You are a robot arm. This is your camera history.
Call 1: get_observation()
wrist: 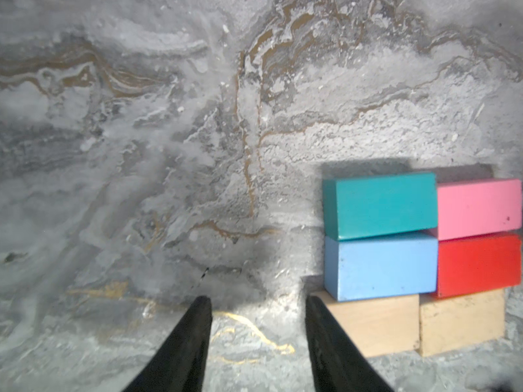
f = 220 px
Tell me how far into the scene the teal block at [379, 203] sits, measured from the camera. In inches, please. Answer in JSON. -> {"value_in": 4.5}
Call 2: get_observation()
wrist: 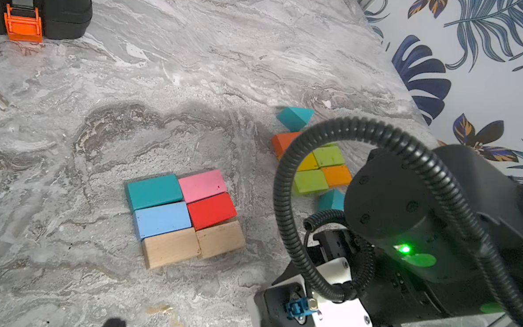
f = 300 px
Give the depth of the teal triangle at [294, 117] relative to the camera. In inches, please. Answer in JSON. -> {"value_in": 19.2}
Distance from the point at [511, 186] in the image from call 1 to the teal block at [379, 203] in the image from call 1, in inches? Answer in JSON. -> {"value_in": 3.5}
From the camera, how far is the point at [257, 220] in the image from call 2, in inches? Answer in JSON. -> {"value_in": 15.5}
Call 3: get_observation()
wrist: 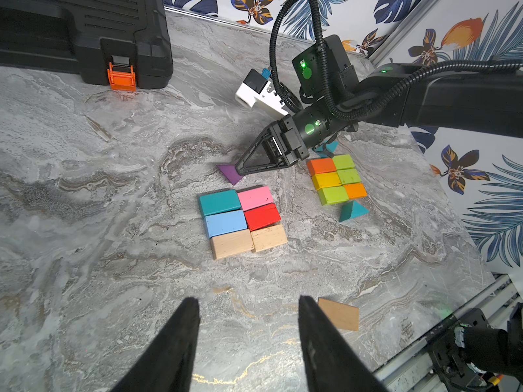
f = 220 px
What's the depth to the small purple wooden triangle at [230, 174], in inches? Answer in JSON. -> {"value_in": 14.3}
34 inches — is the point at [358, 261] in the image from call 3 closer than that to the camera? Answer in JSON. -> {"value": true}
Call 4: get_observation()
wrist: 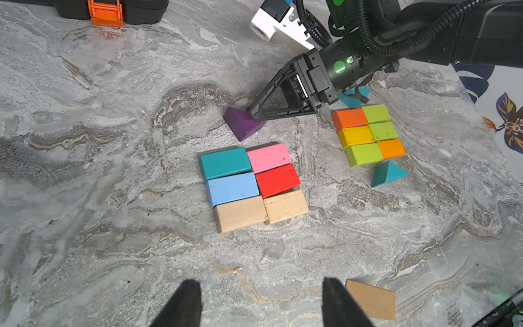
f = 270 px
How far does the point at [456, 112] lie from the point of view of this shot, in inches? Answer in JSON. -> {"value_in": 23.4}
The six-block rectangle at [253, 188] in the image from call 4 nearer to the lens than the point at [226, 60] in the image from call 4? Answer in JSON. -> {"value": true}
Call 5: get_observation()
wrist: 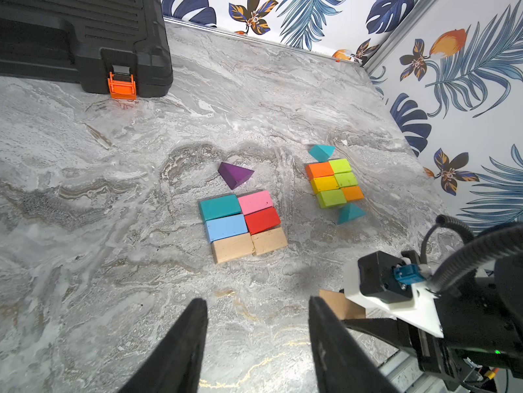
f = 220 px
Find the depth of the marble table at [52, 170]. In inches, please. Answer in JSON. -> {"value_in": 11.0}
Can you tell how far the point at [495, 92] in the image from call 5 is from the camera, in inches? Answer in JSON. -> {"value_in": 21.6}
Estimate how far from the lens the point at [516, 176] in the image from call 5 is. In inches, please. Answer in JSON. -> {"value_in": 21.2}
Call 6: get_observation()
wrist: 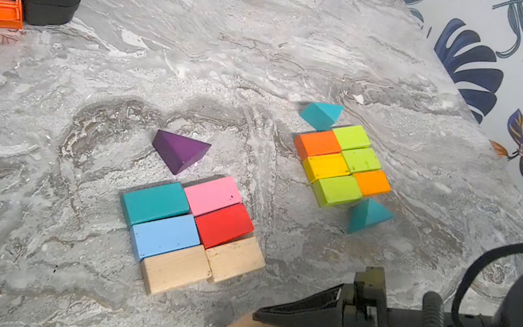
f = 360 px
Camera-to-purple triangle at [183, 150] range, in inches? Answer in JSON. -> {"value_in": 14.7}
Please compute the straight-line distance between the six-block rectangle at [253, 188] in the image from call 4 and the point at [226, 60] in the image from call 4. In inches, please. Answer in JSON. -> {"value_in": 7.7}
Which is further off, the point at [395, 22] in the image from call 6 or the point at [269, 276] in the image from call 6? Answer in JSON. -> {"value": "point at [395, 22] in the image from call 6"}
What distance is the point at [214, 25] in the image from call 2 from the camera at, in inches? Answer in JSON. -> {"value_in": 19.9}
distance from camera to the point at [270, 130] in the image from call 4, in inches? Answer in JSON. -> {"value_in": 15.4}
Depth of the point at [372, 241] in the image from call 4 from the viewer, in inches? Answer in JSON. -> {"value_in": 15.4}
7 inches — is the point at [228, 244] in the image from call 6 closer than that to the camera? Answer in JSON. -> {"value": false}
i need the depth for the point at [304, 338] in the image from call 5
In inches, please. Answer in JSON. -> {"value_in": 12.9}
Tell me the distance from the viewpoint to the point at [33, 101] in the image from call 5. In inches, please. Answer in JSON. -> {"value_in": 11.8}
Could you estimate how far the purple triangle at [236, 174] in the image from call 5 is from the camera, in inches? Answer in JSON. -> {"value_in": 14.7}
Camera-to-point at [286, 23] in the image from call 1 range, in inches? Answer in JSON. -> {"value_in": 4.4}
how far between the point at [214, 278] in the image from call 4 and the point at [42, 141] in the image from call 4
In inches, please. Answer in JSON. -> {"value_in": 8.8}
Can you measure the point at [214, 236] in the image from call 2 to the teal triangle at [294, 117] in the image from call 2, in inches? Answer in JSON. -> {"value_in": 9.2}
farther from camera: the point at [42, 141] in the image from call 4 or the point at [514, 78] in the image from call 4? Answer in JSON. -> {"value": "point at [514, 78] in the image from call 4"}
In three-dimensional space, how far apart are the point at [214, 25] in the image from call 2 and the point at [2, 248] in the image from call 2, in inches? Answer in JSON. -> {"value_in": 17.2}
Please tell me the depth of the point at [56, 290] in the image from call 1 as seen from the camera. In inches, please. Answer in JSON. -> {"value_in": 4.1}
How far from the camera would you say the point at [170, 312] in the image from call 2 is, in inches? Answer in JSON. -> {"value_in": 11.3}
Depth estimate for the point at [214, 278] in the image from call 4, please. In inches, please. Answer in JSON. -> {"value_in": 11.8}
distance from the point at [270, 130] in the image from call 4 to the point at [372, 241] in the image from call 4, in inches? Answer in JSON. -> {"value_in": 8.3}
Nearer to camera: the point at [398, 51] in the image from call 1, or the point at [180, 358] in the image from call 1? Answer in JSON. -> {"value": "point at [180, 358] in the image from call 1"}
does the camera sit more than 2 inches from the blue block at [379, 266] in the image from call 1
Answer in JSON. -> {"value": true}
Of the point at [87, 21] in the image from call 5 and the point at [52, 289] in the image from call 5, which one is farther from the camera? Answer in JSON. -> {"value": "point at [87, 21] in the image from call 5"}
